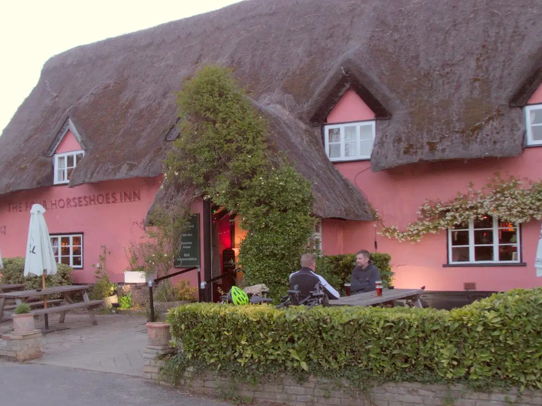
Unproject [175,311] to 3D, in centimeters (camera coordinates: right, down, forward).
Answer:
(-113, 129, 680)

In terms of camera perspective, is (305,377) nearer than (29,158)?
Yes

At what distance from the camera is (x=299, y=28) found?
16.1 m

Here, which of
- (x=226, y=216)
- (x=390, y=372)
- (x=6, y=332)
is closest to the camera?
(x=390, y=372)

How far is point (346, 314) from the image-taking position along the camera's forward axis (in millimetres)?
5955

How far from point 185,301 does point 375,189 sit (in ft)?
16.1

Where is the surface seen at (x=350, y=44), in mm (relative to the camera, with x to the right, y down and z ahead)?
(1937, -3905, 14599)

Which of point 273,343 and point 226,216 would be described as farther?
point 226,216

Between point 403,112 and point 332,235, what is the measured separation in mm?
3040

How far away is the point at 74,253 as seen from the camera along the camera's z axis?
16.4 metres

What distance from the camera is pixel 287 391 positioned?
6.05m

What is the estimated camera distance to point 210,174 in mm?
11369

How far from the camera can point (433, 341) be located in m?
5.54

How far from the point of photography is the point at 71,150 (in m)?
16.3

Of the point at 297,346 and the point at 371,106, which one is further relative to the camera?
the point at 371,106

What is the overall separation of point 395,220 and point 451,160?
5.70 ft

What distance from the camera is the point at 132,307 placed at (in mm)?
13472

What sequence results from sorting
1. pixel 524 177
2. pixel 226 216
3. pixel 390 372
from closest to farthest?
pixel 390 372, pixel 524 177, pixel 226 216

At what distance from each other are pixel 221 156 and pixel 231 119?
729 mm

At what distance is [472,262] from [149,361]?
7850 millimetres

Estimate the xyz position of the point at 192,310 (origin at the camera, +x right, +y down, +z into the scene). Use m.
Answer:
(-0.91, 1.24, 6.68)

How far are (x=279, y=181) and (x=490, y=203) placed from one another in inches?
175

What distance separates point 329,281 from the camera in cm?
1124
